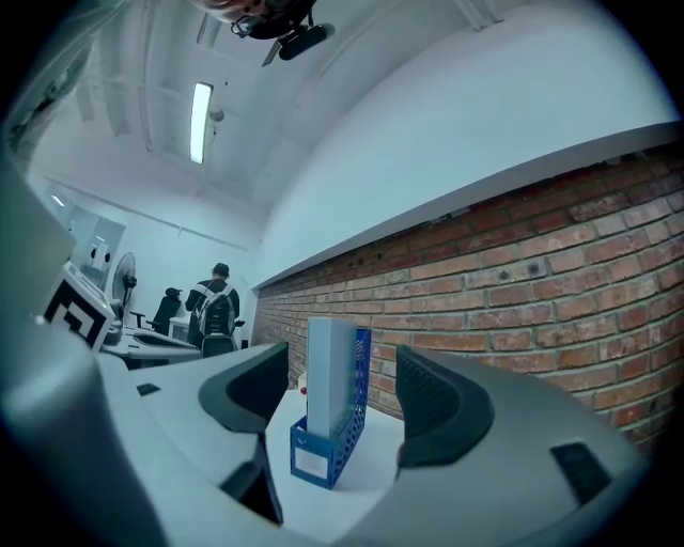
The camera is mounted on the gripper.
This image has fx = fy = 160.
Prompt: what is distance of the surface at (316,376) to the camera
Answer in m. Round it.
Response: 0.2 meters.

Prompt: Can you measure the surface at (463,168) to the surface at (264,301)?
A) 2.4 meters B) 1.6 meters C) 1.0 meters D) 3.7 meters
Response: A

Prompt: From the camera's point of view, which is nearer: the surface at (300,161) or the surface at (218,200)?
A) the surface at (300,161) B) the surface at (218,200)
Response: A

